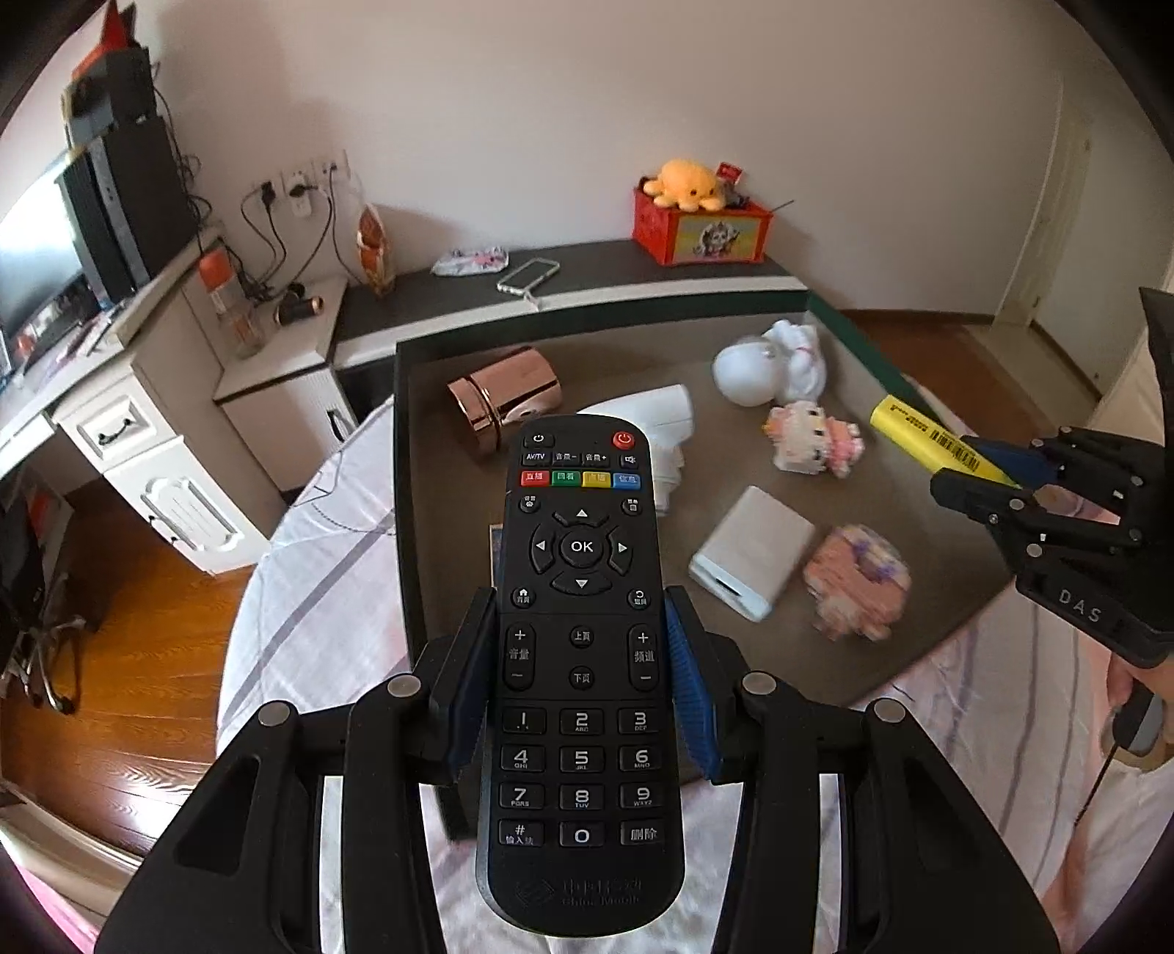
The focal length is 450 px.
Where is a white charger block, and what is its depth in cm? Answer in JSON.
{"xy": [748, 558], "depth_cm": 18.0}
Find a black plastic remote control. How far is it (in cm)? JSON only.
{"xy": [580, 853], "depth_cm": 6.9}
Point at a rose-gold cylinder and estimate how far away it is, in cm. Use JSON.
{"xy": [515, 389], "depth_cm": 21.6}
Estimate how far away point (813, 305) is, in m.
0.271
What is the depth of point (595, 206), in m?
1.062
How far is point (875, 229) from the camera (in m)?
1.281
